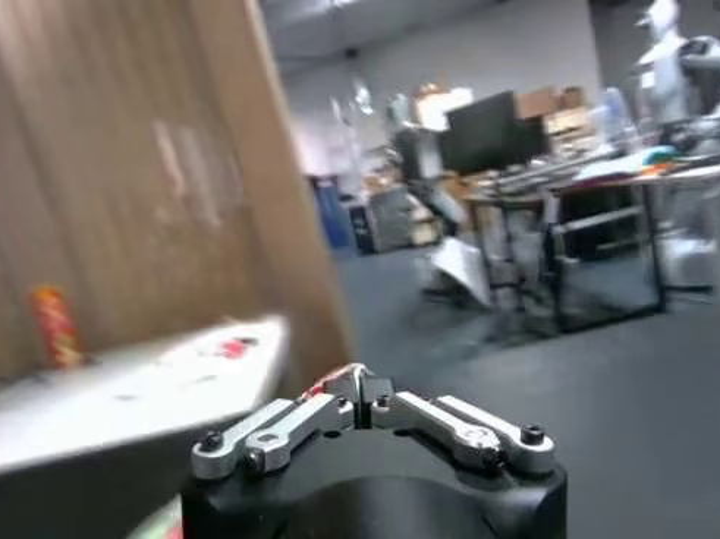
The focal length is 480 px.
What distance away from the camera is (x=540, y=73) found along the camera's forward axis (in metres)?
6.935

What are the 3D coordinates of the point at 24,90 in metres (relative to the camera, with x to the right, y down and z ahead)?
(-0.882, -0.471, 1.216)

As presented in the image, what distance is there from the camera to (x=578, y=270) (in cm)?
356.5

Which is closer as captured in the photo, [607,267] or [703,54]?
[703,54]

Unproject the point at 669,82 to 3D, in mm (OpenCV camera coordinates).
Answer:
(1585, -958, 2529)

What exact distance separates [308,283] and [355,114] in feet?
20.319

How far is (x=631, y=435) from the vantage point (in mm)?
397

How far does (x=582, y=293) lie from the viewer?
120.71 inches

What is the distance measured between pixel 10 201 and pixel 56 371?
521mm

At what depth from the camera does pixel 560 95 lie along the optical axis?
21.667 ft

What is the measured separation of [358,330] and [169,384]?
2.760 metres

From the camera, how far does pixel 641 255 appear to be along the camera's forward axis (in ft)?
11.400

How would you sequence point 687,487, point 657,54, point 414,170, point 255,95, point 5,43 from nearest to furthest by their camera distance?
1. point 687,487
2. point 255,95
3. point 5,43
4. point 657,54
5. point 414,170

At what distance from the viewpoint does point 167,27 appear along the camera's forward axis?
1229 millimetres

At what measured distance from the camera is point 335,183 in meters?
7.069

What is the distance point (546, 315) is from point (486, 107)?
109.4 cm

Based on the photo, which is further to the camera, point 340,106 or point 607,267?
point 340,106

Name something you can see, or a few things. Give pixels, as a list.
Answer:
- closed linkage (367,416)
